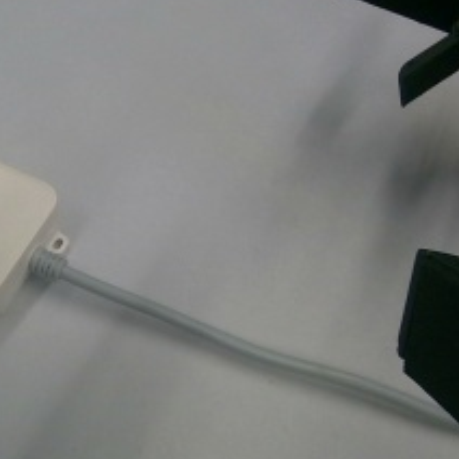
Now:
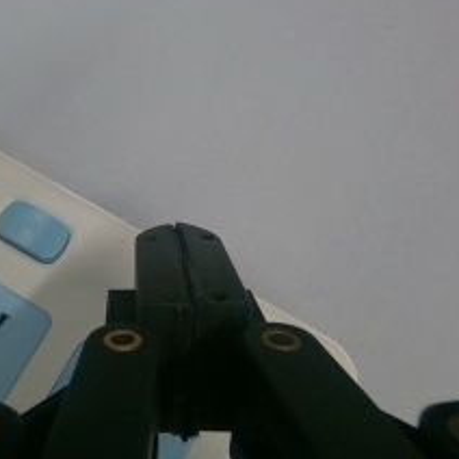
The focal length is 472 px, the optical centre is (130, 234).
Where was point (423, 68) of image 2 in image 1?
[153, 81]
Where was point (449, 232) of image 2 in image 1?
[156, 159]
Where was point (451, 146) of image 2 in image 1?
[164, 118]
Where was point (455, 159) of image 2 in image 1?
[166, 124]
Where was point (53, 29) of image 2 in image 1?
out of view
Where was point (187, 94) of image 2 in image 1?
[4, 97]
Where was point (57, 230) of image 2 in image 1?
out of view
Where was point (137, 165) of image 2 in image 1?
out of view
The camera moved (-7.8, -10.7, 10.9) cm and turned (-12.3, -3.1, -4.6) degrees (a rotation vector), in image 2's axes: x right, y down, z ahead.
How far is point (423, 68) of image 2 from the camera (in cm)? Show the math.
Match in image 1: (153, 81)
Lens distortion: small
Without the rotation = (153, 81) rotated by (12.3, 3.1, 4.6) degrees = (200, -39)
Parallax in x = 200 - 423 = -223 px
Pixels from centre = 200 - 130 = 70 px
Depth = (focal length * move right - pixels from centre * move ahead) / parallax = (472 * (-7.8) - 70 * 10.9) / (-223) = (-3681.6 - 763) / (-223) = -4444.6 / (-223) = 19.9 cm
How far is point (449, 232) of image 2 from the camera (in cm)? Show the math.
Match in image 1: (156, 159)
Lens distortion: small
Without the rotation = (156, 159) rotated by (12.3, 3.1, 4.6) degrees = (195, 53)
Parallax in x = 195 - 449 = -254 px
Pixels from centre = 195 - 130 = 65 px
Depth = (focal length * move right - pixels from centre * move ahead) / parallax = (472 * (-7.8) - 65 * 10.9) / (-254) = (-3681.6 - 708.5) / (-254) = -4390.1 / (-254) = 17.3 cm
